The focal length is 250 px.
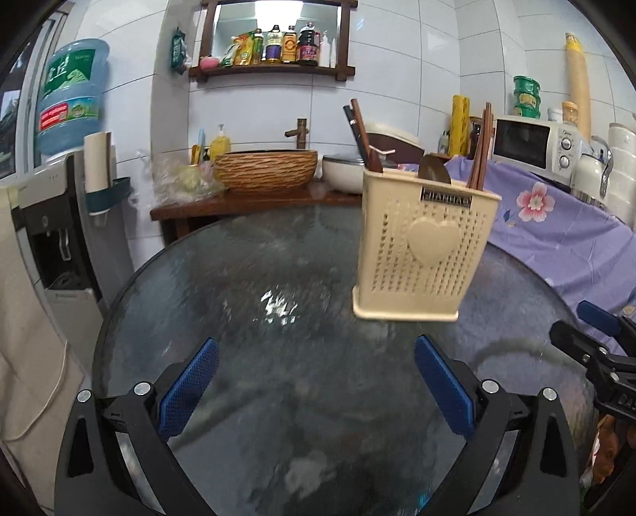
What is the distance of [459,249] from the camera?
0.703 ft

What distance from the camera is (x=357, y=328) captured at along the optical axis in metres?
0.253

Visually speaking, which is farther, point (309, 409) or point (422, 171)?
point (422, 171)

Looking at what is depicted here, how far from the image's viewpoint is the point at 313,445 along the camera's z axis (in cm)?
14.0

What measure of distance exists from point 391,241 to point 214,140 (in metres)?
1.022

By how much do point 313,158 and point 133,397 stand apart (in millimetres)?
849

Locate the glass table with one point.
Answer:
(247, 278)

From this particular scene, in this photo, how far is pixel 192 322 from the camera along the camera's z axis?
24.5 centimetres

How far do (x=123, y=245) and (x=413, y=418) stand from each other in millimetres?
987

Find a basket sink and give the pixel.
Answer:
(266, 170)

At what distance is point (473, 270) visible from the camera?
22.5cm

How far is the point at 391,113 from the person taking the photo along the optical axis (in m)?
1.035

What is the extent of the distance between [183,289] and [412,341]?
0.295 metres

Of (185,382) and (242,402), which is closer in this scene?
(185,382)

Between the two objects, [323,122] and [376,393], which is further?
[323,122]

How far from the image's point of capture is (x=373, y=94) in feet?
3.196

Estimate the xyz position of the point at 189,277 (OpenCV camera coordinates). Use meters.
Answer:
(-0.190, 0.015, 0.326)

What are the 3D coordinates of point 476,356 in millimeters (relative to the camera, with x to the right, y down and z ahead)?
(171, 96, 209)

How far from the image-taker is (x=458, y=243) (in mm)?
209
